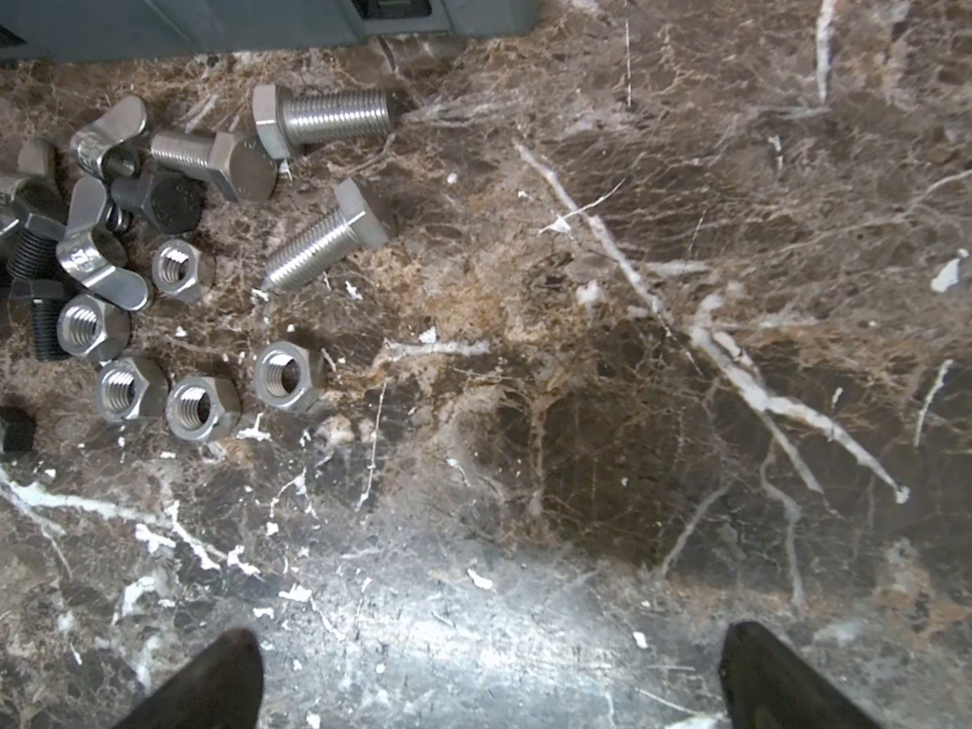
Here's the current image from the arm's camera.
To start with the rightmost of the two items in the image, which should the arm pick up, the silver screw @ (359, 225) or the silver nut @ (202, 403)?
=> The silver screw
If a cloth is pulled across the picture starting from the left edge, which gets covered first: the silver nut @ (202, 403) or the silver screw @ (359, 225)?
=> The silver nut
